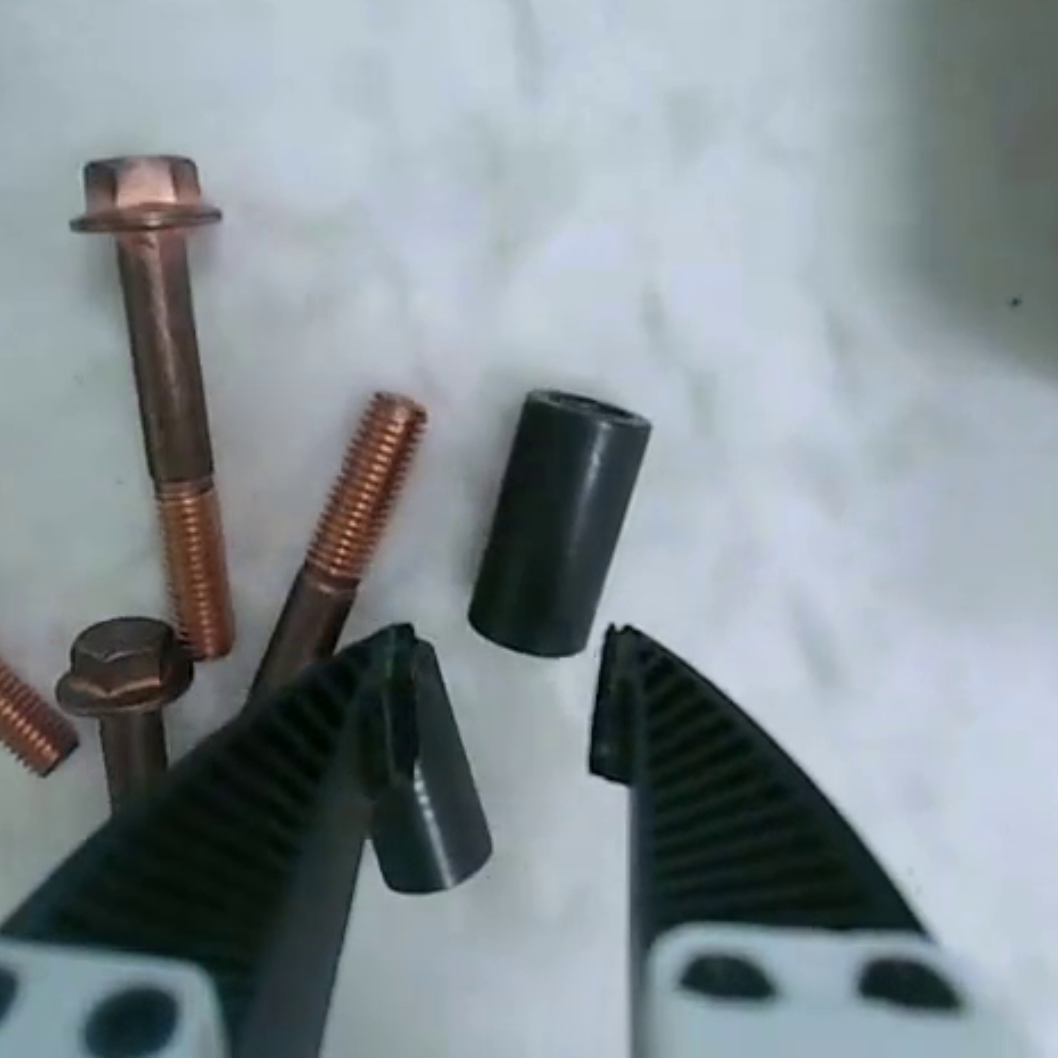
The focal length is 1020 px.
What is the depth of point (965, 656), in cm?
15.1
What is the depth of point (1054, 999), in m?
0.160
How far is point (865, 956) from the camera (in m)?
0.078
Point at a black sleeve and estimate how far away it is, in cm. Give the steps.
Pixel: (560, 519)
Edges: (497, 509), (618, 543)
Apparent span = sqrt((618 - 497)^2 + (543 - 509)^2) = 126 px
Actual span: about 1.8 cm
Distance from the camera = focal length * actual span / apparent span = 1020 * 1.8 / 126 = 14.6 cm
